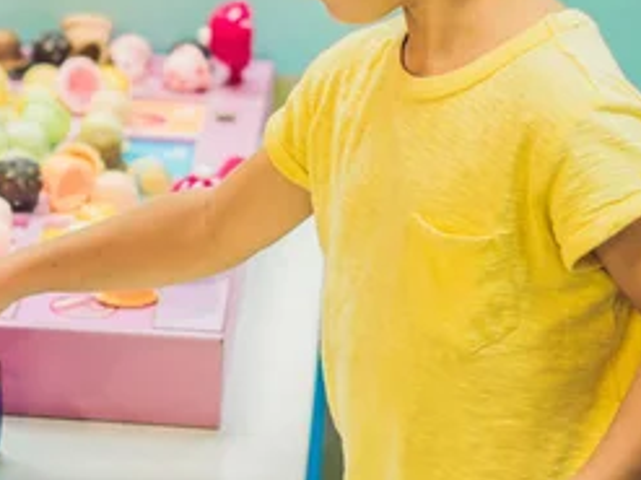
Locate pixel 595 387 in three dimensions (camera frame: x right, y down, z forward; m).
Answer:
(0.15, 0.08, 1.29)

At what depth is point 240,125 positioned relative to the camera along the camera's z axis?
74.1 inches

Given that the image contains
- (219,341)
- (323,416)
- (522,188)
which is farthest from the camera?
(323,416)

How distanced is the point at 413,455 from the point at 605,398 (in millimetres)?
120

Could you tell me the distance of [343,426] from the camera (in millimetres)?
1394

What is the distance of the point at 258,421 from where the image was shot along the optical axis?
1.52 metres

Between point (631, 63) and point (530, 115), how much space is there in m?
0.89

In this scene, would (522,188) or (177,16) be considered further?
(177,16)

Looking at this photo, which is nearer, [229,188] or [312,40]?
[229,188]

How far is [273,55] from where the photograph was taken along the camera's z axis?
6.81ft

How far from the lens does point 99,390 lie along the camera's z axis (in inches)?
58.9

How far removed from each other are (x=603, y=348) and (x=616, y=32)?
2.78 ft

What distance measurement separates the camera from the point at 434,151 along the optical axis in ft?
4.17

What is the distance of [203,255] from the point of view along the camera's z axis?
1446mm

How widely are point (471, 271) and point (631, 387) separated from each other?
12cm

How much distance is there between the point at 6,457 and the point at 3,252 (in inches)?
7.0

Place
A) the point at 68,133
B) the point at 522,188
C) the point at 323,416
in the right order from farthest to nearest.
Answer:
the point at 323,416 > the point at 68,133 > the point at 522,188

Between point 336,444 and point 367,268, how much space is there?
3.24 feet

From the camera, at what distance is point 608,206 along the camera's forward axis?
118cm

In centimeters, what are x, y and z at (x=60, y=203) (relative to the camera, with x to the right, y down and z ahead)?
(-19, -3, 167)

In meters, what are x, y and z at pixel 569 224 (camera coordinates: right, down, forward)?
(0.13, -0.01, 1.20)

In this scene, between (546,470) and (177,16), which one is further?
(177,16)

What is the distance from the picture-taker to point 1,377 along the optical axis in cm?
148
